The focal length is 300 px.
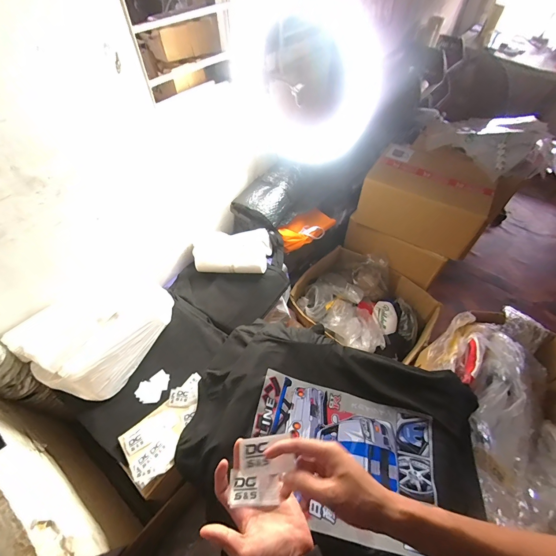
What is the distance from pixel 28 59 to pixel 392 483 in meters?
1.132

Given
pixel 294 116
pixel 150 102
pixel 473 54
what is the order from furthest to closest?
pixel 473 54 → pixel 294 116 → pixel 150 102

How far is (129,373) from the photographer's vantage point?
79.7 cm

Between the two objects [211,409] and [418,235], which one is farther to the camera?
[418,235]

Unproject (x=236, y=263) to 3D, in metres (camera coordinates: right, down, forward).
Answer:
(-0.148, -0.053, 1.062)

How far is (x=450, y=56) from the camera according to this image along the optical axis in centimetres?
211.4

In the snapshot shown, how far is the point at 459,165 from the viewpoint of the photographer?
1.201 metres

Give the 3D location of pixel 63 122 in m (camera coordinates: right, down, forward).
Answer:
(-0.486, -0.352, 0.672)

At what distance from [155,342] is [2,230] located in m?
0.443

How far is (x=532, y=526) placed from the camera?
73.9 centimetres

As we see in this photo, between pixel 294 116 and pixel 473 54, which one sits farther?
pixel 473 54

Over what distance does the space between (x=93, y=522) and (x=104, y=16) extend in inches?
43.09

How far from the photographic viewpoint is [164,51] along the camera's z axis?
0.993m

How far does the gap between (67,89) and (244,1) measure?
68.6 centimetres

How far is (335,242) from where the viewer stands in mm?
1511

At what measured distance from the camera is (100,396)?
76.7 cm

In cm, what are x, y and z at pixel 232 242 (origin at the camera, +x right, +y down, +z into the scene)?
(-17.6, -13.9, 114.6)

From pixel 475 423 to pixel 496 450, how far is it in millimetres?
77

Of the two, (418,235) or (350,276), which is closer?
(418,235)

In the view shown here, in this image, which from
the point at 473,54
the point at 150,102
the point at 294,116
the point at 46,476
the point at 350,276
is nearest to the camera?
the point at 46,476

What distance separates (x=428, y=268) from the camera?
1.321 meters

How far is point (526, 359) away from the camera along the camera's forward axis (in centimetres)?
96.7

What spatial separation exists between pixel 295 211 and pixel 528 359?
0.962 meters
